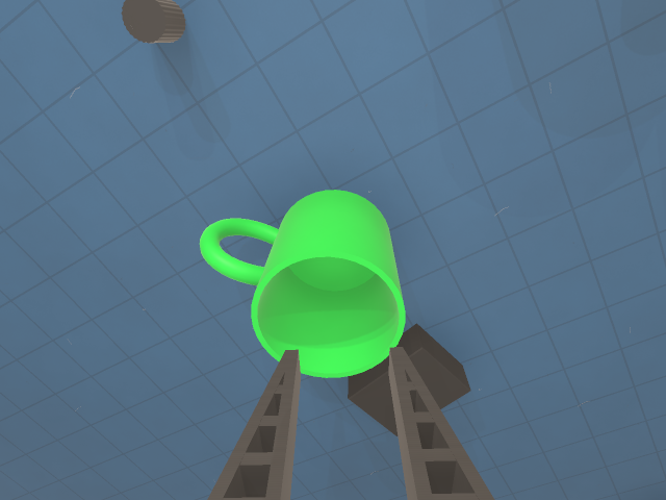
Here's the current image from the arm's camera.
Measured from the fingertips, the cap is 179 mm away.
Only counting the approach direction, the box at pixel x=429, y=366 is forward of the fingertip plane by 109 mm.
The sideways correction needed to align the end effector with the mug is 12 mm left.
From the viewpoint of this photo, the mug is 283 mm away.
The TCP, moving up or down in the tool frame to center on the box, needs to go 103 mm down.
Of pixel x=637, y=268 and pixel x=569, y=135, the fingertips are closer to pixel x=569, y=135.
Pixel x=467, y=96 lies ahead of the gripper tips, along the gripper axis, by 138 mm.
